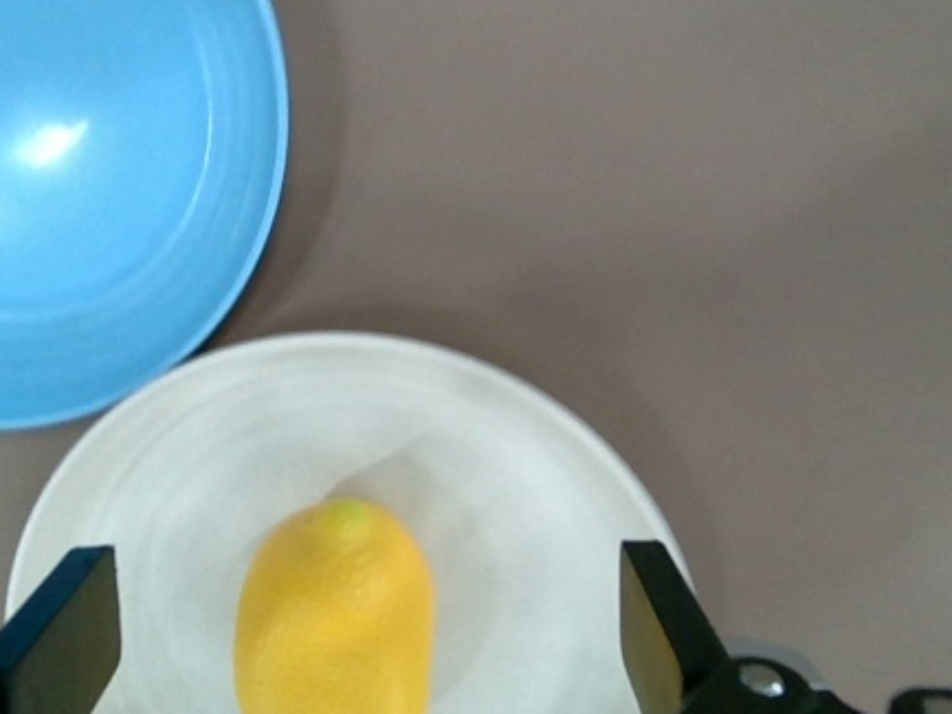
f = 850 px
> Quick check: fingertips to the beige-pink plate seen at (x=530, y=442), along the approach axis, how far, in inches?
Roughly 4.1 inches ahead of the tips.
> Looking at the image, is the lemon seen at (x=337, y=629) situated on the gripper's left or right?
Looks like left.
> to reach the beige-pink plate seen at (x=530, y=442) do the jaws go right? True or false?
True
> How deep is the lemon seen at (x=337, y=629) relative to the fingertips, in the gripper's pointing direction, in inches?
The lemon seen at (x=337, y=629) is 2.8 inches ahead.
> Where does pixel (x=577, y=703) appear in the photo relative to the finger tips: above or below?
In the photo, pixel (x=577, y=703) is below the finger tips.
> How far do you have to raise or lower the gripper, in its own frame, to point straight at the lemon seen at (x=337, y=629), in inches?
You'd move 2.3 inches down.
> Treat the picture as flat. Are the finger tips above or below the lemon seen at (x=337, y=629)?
The finger tips appear above the lemon seen at (x=337, y=629) in the picture.
